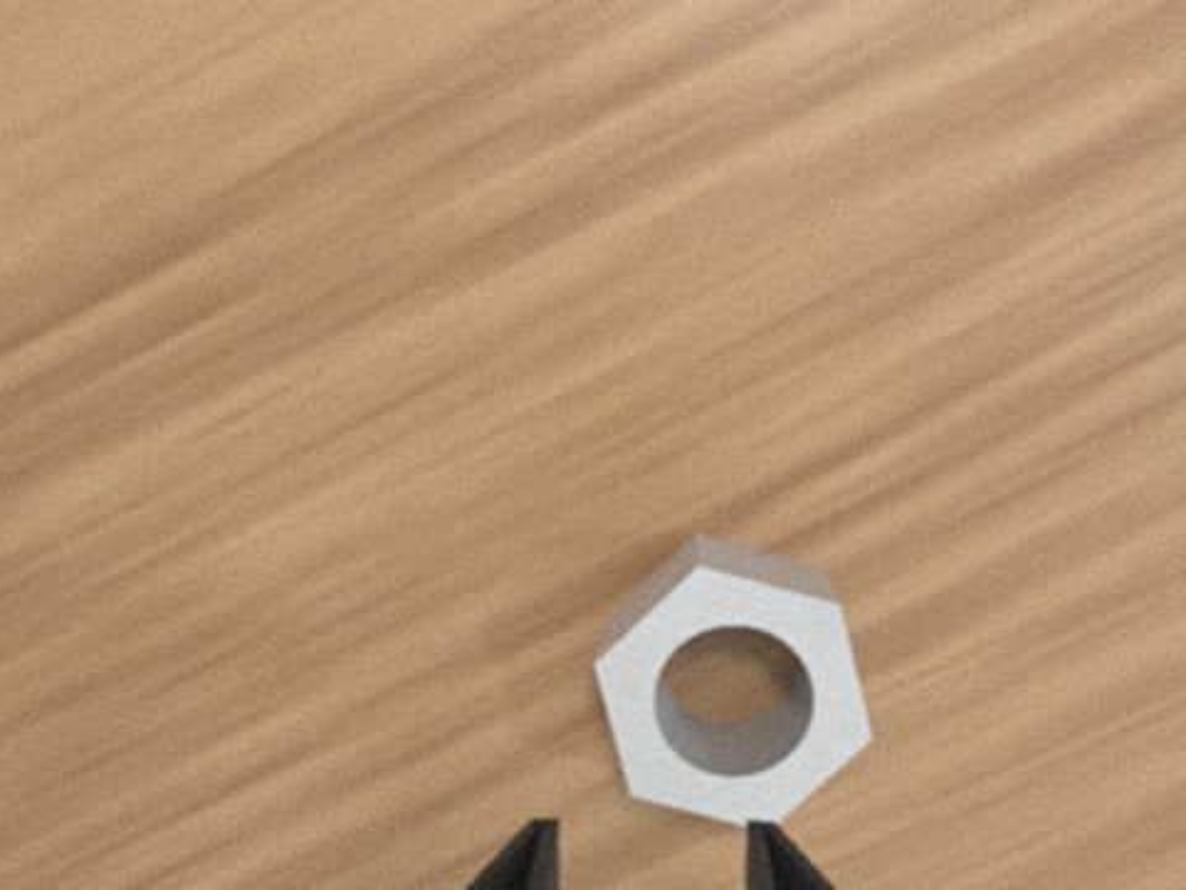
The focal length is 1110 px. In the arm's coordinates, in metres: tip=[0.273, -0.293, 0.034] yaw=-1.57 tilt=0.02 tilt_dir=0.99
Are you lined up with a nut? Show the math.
Nut: at (747, 750)
Going straight down, the gripper lands at: (662, 642)
Error right in the picture ≈ 0.014 m
Error up in the picture ≈ -0.014 m
Picture right, in the arm's axes = (cos(yaw), sin(yaw)) = (cos(-1.57), sin(-1.57)) = (0.001, -1.000)
Picture up, in the arm's axes = (-sin(yaw), cos(yaw)) = (1.000, 0.001)
Move = error right × picture right + error up × picture up = 0.014 × (0.001, -1.000) + (-0.014) × (1.000, 0.001) = (-0.014, -0.014) m
Target = tip + move = (0.273, -0.293) + (-0.014, -0.014) = (0.259, -0.307) m
Length of the move = √((-0.014)² + (-0.014)²) = 0.01980 m
Lined up (within 0.02 m)? 0.01980 < 0.02, so yes
